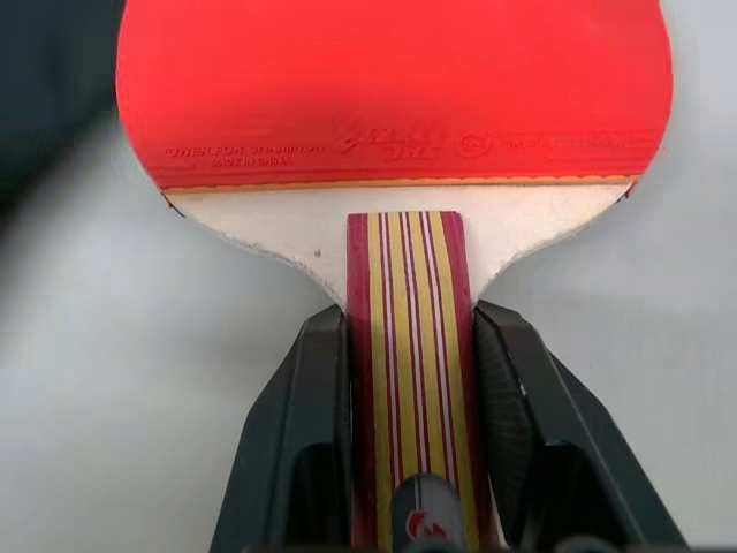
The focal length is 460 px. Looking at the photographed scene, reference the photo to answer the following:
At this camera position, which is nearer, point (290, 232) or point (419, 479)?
point (419, 479)

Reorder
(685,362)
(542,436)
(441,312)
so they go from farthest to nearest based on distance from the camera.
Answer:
(685,362)
(441,312)
(542,436)

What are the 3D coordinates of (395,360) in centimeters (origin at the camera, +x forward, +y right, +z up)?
(7.9, 0.6, -1.5)

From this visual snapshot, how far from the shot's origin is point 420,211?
9.7cm

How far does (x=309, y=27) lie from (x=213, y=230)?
5.3 centimetres

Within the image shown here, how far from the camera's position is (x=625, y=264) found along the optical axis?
0.411ft

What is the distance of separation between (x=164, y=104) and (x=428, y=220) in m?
0.066

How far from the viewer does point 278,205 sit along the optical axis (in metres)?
0.100

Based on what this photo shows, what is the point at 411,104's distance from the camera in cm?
10.5

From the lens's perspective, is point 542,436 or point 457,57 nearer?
point 542,436

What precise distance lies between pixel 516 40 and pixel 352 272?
0.071 metres

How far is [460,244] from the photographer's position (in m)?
0.093

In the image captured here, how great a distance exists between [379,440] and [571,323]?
0.072 meters

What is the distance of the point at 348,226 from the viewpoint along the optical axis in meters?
0.096

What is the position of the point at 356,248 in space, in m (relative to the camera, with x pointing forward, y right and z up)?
(0.092, -0.001, 0.006)

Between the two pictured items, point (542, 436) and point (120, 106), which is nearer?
point (542, 436)

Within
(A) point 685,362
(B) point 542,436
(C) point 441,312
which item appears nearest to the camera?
(B) point 542,436

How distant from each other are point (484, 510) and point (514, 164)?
0.238ft

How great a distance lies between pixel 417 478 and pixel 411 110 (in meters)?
0.078

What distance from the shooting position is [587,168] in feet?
0.343

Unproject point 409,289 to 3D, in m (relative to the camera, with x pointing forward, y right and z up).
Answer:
(0.085, 0.009, -0.003)

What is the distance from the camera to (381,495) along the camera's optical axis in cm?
7.3

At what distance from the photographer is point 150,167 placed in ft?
0.335
